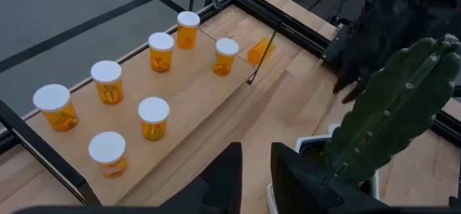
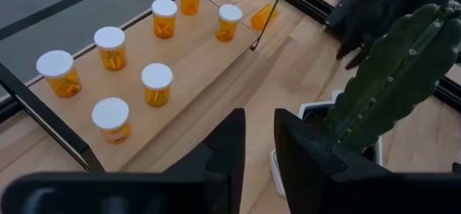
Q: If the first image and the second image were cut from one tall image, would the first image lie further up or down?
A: up
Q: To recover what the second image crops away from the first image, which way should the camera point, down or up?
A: up
